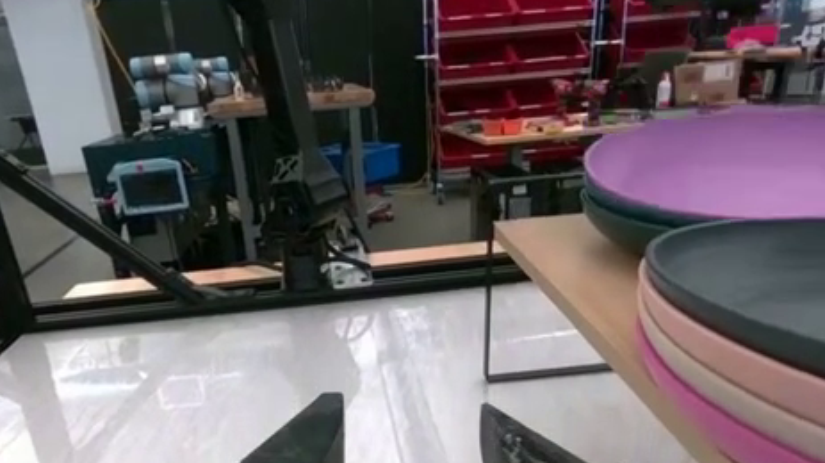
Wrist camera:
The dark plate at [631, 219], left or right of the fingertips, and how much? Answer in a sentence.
The side-to-side move that centers the gripper on the dark plate at [631, 219] is 14.3 cm to the right.

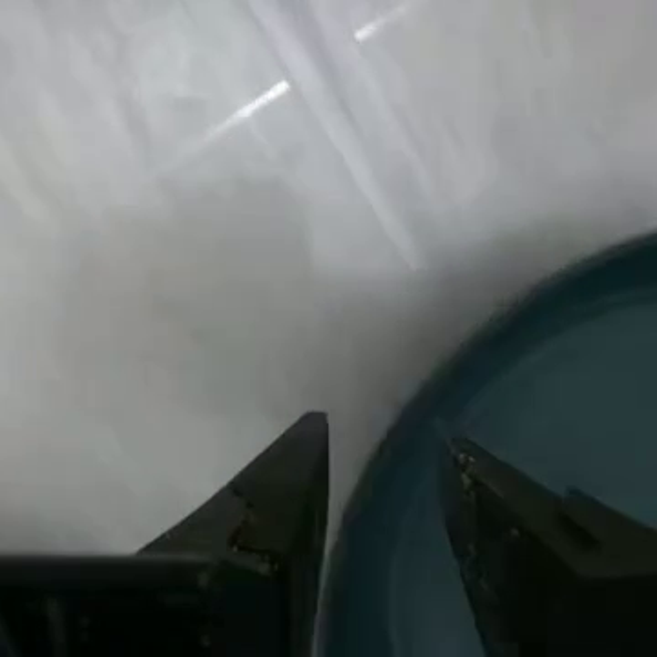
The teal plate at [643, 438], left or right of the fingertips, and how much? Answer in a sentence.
The side-to-side move that centers the gripper on the teal plate at [643, 438] is 7.9 cm to the right.

